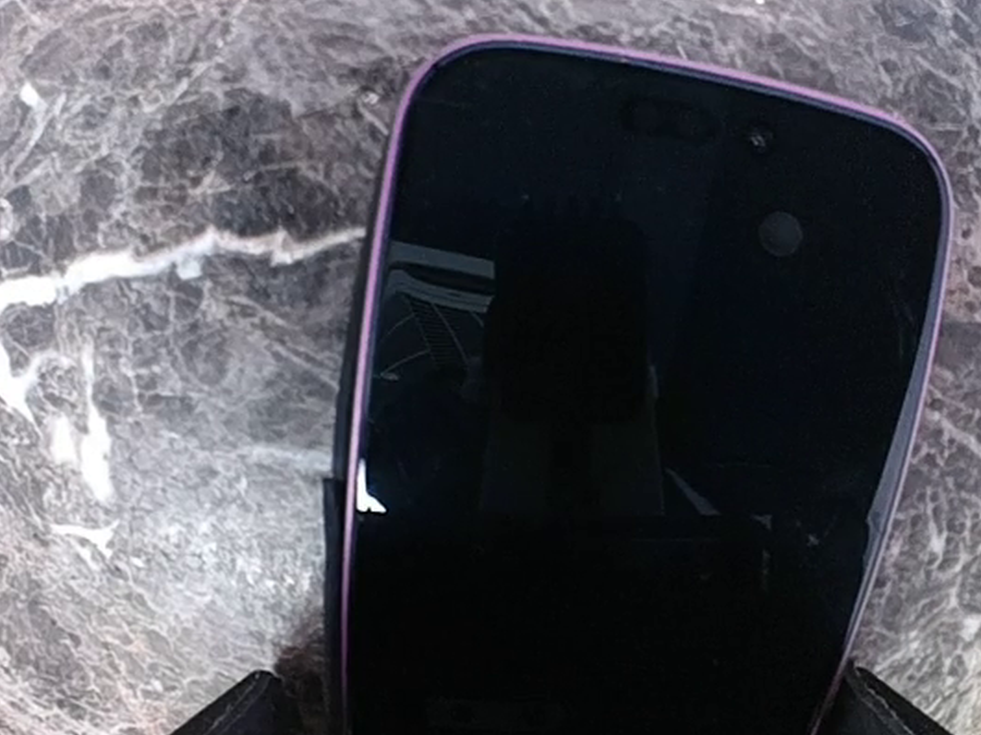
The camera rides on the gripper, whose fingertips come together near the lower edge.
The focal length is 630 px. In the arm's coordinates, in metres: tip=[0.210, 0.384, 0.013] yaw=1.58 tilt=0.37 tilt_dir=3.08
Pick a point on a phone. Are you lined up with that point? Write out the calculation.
Phone: at (649, 290)
Where the gripper would land: (557, 716)
Error right in the picture ≈ 0.011 m
Error up in the picture ≈ 0.066 m
Picture right, in the arm's axes = (cos(yaw), sin(yaw)) = (cos(1.58), sin(1.58)) = (-0.009, 1.000)
Picture up, in the arm's axes = (-sin(yaw), cos(yaw)) = (-1.000, -0.009)
Move = error right × picture right + error up × picture up = 0.011 × (-0.009, 1.000) + 0.066 × (-1.000, -0.009) = (-0.066, 0.010) m
Target = tip + move = (0.210, 0.384) + (-0.066, 0.010) = (0.144, 0.394) m
Length of the move = √((-0.066)² + 0.010²) = 0.067 m
Lined up (within 0.02 m)? 0.067 ≥ 0.02, so no
